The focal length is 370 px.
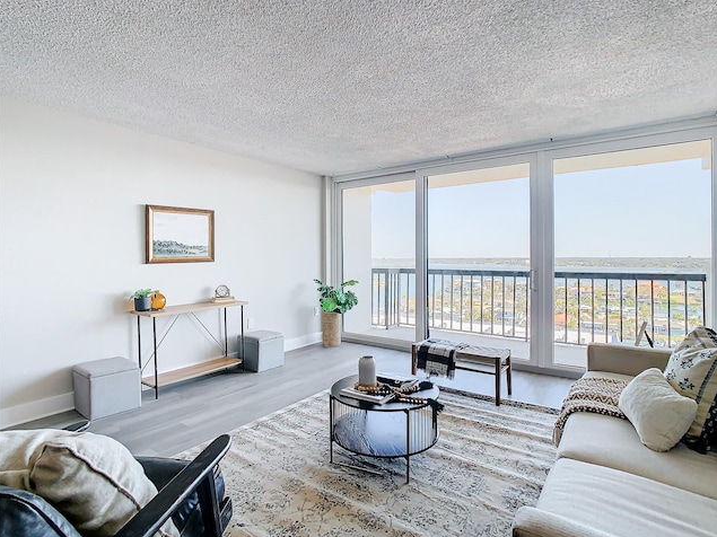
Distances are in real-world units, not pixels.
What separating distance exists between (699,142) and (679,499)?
3426mm

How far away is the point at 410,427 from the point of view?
2.22 m

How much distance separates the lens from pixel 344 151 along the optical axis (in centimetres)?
419

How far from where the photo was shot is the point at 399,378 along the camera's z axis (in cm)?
248

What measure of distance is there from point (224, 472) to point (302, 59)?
8.01ft

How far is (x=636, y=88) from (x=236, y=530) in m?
3.62

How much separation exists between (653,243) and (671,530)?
3.27 meters

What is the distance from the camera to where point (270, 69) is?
2315 mm

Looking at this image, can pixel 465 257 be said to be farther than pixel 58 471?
Yes

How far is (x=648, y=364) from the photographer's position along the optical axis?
236 cm

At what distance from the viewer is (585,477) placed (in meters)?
1.37

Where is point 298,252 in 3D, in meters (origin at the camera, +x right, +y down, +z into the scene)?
(-0.83, -0.23, 5.14)

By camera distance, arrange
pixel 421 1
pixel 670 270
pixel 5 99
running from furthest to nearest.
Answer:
pixel 670 270, pixel 5 99, pixel 421 1

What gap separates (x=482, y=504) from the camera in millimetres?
1815

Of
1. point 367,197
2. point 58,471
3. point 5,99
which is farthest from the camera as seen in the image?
point 367,197

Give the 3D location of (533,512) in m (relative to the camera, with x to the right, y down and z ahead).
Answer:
(0.46, 0.65, 0.99)

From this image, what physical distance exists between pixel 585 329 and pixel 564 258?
0.97 meters

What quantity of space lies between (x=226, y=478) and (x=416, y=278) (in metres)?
3.27

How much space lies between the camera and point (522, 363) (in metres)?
4.03

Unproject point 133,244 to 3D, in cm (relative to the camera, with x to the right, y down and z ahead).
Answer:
(-209, -23, 345)

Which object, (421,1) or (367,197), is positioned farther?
(367,197)

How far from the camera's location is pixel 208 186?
4040mm

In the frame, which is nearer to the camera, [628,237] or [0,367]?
[0,367]
